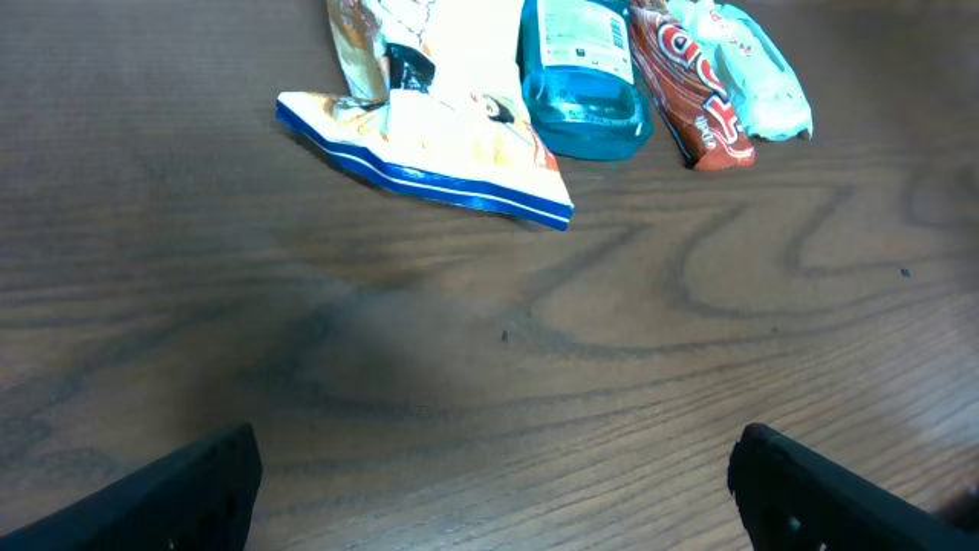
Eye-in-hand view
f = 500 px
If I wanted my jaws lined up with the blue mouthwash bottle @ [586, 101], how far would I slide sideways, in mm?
Something like 52 millimetres to the right.
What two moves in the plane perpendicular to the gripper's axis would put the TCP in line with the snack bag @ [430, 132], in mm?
Shift 25 millimetres to the left and 36 millimetres up.
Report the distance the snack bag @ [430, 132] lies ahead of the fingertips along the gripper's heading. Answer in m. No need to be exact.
The snack bag @ [430, 132] is 0.13 metres ahead.
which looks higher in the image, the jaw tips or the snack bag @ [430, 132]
In the image, the snack bag @ [430, 132] appears higher than the jaw tips.
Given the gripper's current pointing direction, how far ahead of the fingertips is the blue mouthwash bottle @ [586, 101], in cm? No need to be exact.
About 22 centimetres, forward only.
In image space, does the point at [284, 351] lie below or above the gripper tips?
The point at [284, 351] appears above the gripper tips in the picture.
